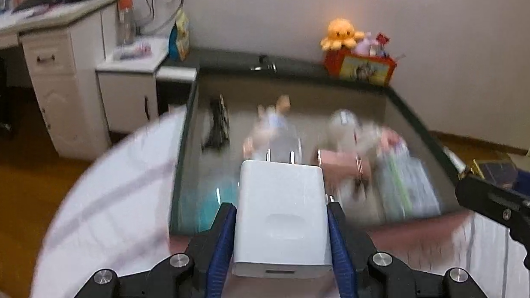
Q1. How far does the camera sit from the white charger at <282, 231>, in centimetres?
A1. Depth: 10.0 cm.

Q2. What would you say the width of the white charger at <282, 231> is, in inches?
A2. My estimate is 1.4 in.

